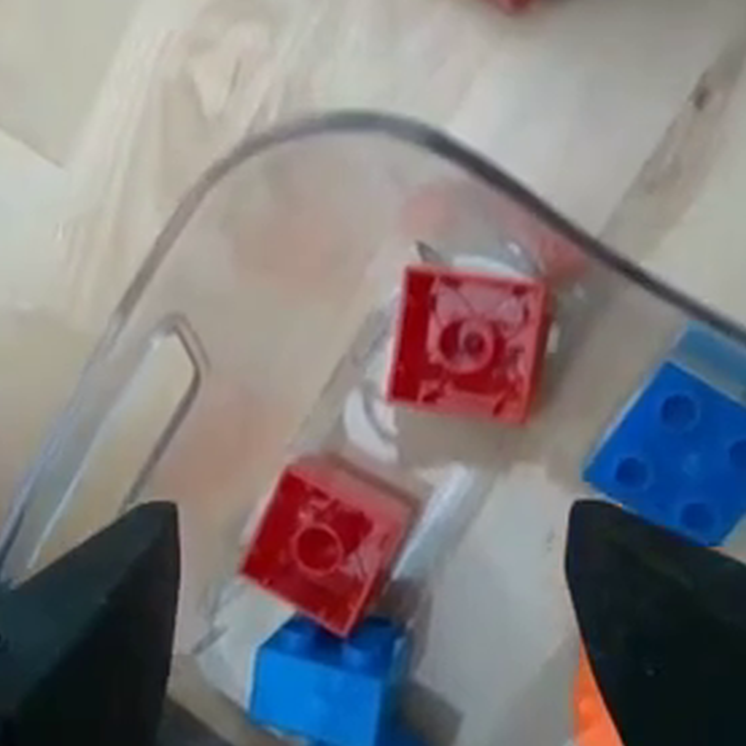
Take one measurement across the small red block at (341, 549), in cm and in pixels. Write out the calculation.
Physical span: about 3.3 cm
Endpoints: (266, 507), (386, 574)
Span in pixels = sqrt((386 - 266)^2 + (574 - 507)^2) = 137 px
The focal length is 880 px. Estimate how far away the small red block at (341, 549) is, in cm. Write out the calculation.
Distance = focal length * physical span / span in pixels = 880 * 3.3 / 137 = 21.2 cm
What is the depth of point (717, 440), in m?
0.18
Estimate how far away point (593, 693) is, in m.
0.21
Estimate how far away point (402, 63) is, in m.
0.22
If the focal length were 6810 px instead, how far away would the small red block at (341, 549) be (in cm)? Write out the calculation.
Distance = focal length * physical span / span in pixels = 6810 * 3.3 / 137 = 164.0 cm
